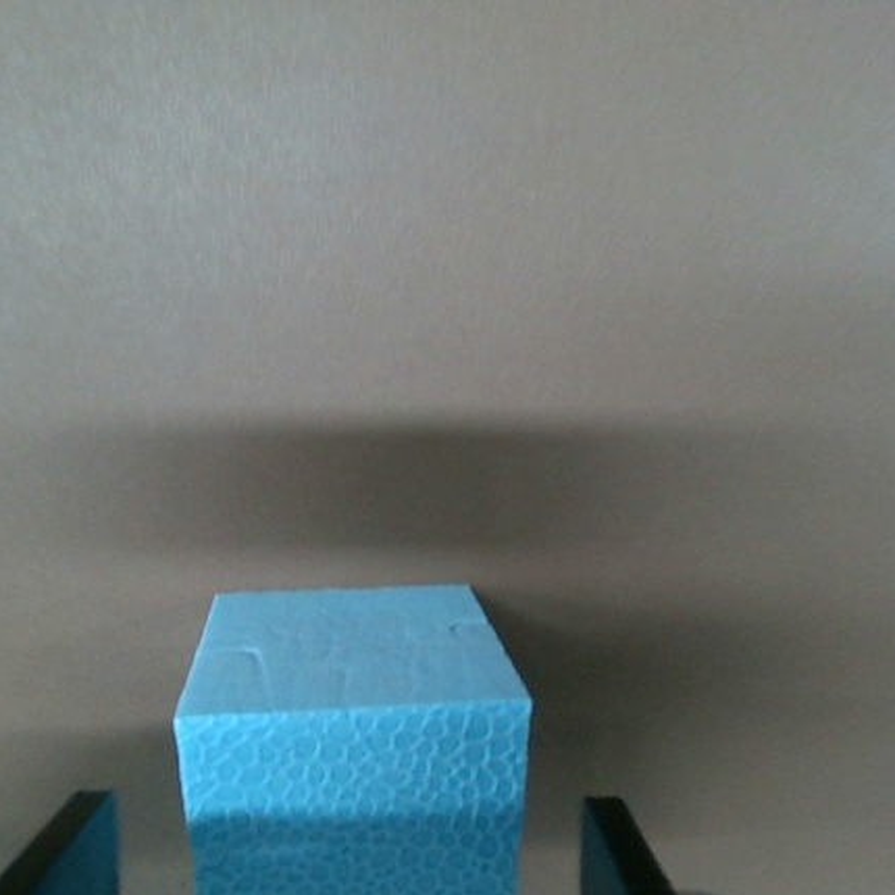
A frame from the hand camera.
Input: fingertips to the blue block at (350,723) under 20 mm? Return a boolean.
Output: false
